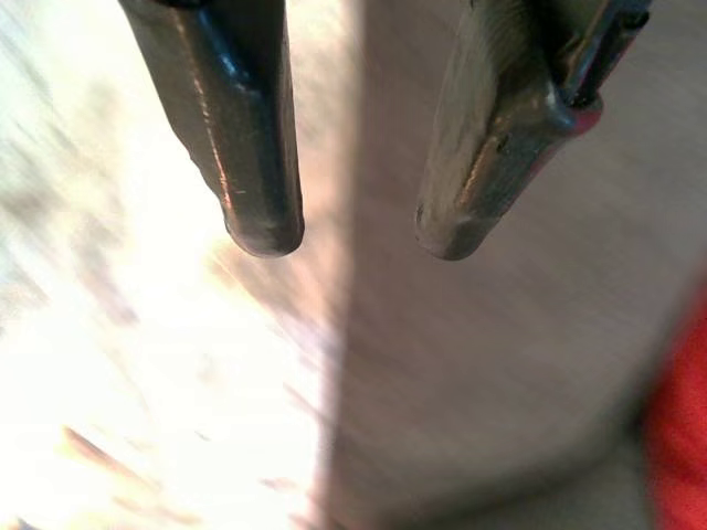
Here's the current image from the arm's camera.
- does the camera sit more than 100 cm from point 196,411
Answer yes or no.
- No.
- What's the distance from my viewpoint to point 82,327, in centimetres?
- 101.6 cm.
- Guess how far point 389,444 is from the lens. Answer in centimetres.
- 36.5 cm.
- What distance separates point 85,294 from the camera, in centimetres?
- 95.2 cm.
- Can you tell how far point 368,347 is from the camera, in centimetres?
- 32.0 cm.
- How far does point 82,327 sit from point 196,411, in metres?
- 0.404 m.
